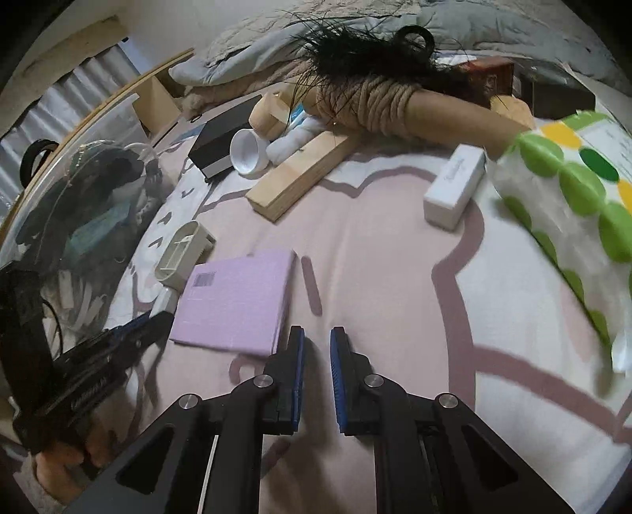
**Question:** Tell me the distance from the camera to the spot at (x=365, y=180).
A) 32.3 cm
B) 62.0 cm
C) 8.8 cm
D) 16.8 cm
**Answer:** D

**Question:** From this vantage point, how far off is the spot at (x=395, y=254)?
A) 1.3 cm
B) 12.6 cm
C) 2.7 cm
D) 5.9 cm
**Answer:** B

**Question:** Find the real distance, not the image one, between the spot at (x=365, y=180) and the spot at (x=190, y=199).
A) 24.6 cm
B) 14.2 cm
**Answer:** A

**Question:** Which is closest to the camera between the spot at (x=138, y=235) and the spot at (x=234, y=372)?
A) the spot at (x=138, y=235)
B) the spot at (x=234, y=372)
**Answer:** B

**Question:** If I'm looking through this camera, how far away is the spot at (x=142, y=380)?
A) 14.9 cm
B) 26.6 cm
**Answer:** A

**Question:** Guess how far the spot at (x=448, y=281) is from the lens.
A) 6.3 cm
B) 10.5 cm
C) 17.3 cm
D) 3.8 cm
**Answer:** B

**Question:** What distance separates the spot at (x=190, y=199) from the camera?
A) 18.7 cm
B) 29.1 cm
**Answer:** B

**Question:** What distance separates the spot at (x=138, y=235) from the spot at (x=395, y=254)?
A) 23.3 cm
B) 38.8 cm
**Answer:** B

